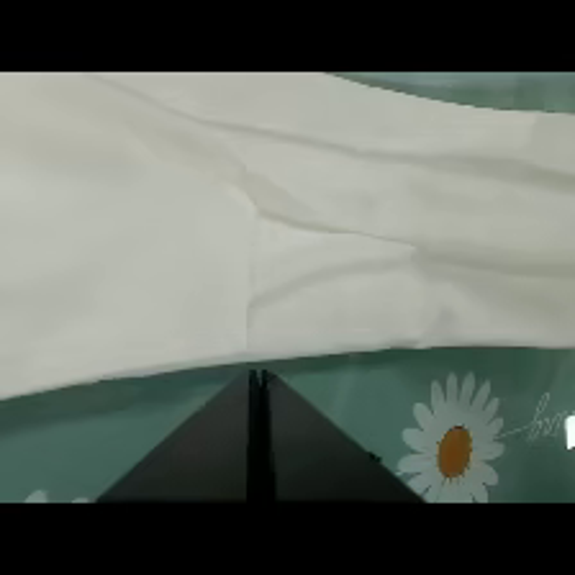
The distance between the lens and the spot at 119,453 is 0.306 meters.
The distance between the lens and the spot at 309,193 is 0.364 meters.
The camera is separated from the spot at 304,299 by 0.364 meters.
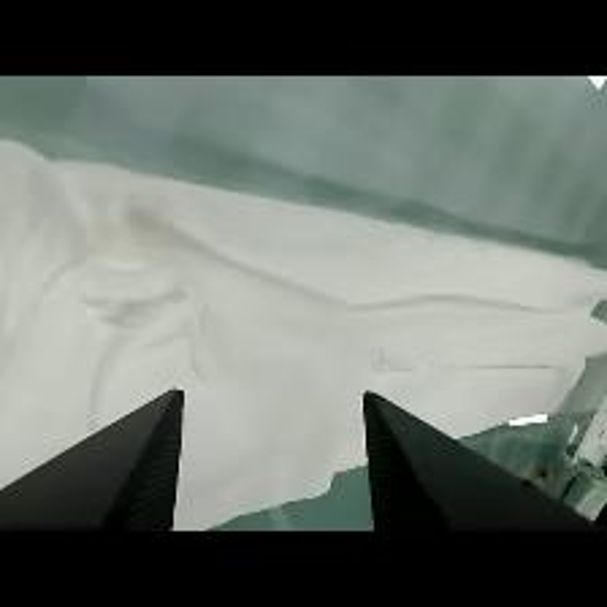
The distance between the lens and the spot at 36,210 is 0.206 meters.
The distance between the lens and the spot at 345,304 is 0.357 meters.
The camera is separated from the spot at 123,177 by 0.222 meters.
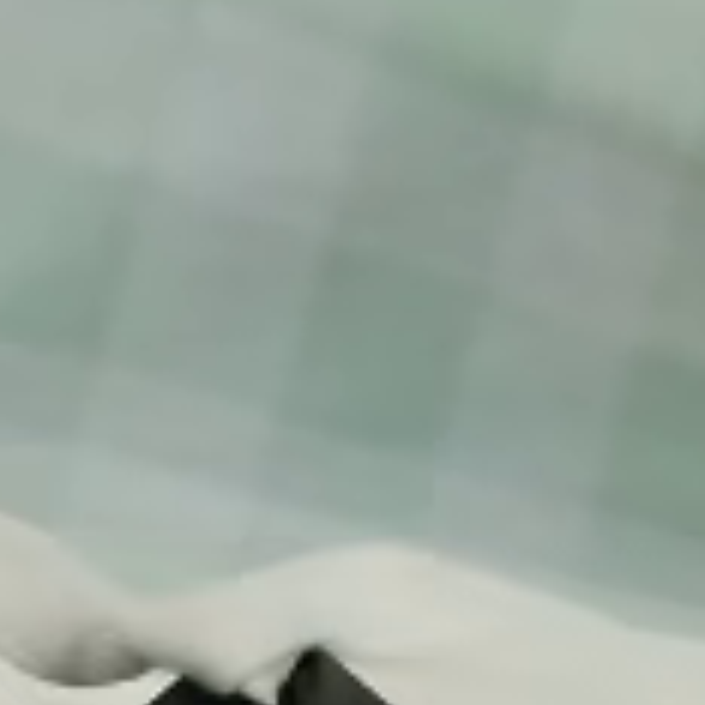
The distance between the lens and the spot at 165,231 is 0.294 meters.
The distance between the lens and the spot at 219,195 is 0.297 meters.
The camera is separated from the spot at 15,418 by 0.285 meters.
